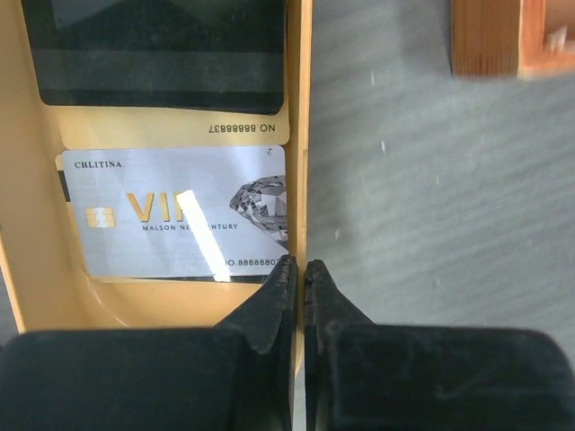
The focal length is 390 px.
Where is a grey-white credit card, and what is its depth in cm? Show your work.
Pixel: (180, 208)
Edge pixels: (173, 148), (176, 278)
Span in pixels = √((176 - 173)² + (278 - 148)²) = 130 px
Actual span ≈ 5.5 cm
Depth = focal length · actual span / span in pixels = 390 · 5.5 / 130 = 16.5 cm
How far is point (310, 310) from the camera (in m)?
0.092
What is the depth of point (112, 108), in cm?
14.6
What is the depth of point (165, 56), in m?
0.138
